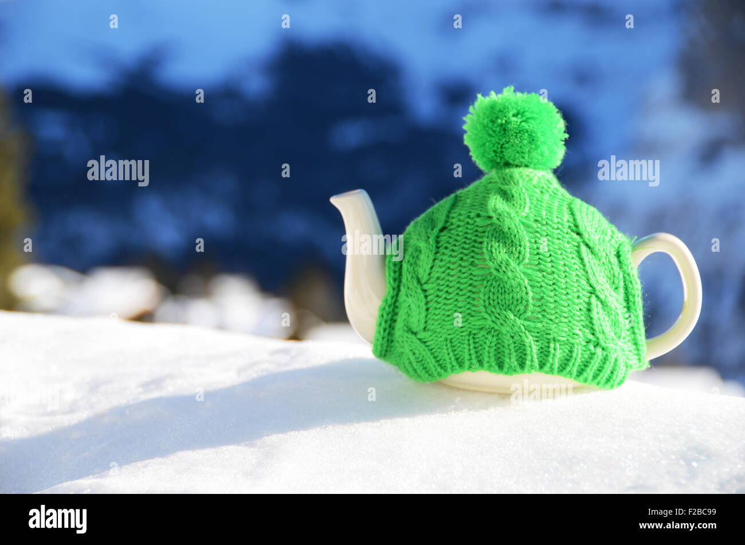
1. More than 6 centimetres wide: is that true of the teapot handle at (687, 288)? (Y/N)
N
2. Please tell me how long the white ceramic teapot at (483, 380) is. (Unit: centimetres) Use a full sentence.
Along its longest axis, the white ceramic teapot at (483, 380) measures 23.8 centimetres.
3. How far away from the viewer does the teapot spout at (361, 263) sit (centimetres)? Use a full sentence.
The z-distance from the camera to the teapot spout at (361, 263) is 50.9 centimetres.
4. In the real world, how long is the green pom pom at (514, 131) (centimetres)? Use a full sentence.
In real life, the green pom pom at (514, 131) is about 7.1 centimetres long.
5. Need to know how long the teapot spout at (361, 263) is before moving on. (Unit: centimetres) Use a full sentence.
The span of the teapot spout at (361, 263) along its longest direction is 10.3 centimetres.
